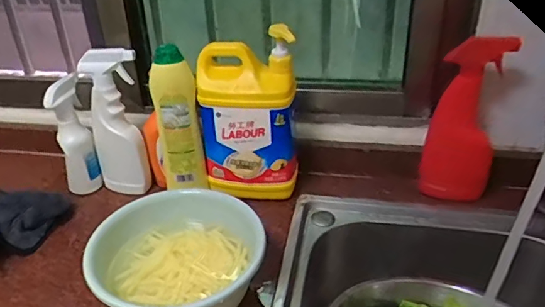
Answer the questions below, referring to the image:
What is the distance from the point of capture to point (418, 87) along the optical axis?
2.677 feet

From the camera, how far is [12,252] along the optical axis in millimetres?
696

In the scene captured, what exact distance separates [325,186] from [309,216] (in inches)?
2.96

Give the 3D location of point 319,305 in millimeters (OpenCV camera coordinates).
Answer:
(81, 262, 843)

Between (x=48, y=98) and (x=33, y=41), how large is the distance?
0.41 meters

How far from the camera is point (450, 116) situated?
0.72 metres

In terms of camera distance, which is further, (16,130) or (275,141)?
(16,130)

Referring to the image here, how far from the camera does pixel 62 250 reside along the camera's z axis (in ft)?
2.35

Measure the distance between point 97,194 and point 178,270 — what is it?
11.85 inches

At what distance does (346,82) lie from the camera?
0.86m

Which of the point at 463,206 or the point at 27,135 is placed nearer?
the point at 463,206

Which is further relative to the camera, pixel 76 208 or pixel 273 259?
pixel 76 208

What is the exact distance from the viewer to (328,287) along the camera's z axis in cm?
83.2

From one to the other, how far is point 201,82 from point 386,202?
1.171ft

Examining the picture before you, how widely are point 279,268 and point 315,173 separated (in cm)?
24.2

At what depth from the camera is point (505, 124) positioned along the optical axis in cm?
75.3

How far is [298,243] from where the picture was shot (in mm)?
738

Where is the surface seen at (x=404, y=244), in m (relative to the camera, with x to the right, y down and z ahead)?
(0.210, 0.145, 0.785)

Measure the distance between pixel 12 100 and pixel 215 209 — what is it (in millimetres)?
575

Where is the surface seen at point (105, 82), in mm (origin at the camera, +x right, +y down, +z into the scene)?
(-267, -113, 754)

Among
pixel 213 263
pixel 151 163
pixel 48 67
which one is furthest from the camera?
pixel 48 67

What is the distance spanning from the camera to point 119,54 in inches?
28.95

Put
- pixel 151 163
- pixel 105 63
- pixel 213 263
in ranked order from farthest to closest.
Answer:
pixel 151 163 > pixel 105 63 > pixel 213 263
